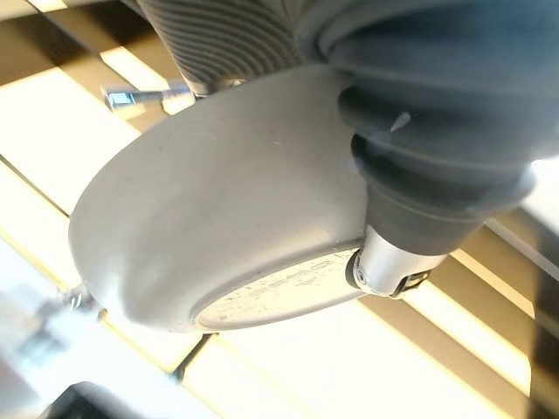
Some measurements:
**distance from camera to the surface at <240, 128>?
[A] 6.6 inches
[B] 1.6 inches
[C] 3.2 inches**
C

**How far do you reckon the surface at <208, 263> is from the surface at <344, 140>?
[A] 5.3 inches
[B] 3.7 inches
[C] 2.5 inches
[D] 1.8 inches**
C

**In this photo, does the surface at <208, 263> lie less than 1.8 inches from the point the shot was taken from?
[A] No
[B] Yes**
A

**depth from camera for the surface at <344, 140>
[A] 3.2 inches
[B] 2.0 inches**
A

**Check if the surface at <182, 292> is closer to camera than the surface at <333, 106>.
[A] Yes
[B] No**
B

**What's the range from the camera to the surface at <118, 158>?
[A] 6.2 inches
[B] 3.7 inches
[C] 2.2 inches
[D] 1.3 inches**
B

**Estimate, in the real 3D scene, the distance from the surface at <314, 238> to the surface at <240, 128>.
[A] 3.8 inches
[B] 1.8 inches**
B

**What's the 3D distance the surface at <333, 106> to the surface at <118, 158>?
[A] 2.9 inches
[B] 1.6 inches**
A

